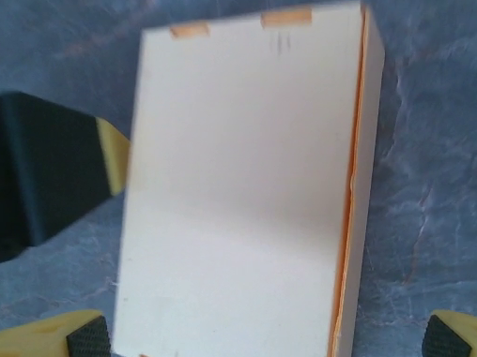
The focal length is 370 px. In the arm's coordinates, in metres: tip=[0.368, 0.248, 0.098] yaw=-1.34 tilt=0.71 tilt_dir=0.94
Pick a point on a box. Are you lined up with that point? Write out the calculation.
Box: pixel (251, 169)
Going straight down, the gripper lands at: (318, 297)
Offset right in the picture ≈ -0.026 m
Offset up in the picture ≈ 0.045 m
Picture right, in the arm's axes = (cos(yaw), sin(yaw)) = (cos(-1.34), sin(-1.34)) = (0.229, -0.973)
Picture up, in the arm's axes = (-sin(yaw), cos(yaw)) = (0.973, 0.229)
Move = offset right × picture right + offset up × picture up = -0.026 × (0.229, -0.973) + 0.045 × (0.973, 0.229) = (0.038, 0.036) m
New position = tip + move = (0.368, 0.248) + (0.038, 0.036) = (0.406, 0.284) m
Distance to move = √(0.038² + 0.036²) = 0.052 m
Lined up (within 0.02 m)? 0.052 ≥ 0.02, so no
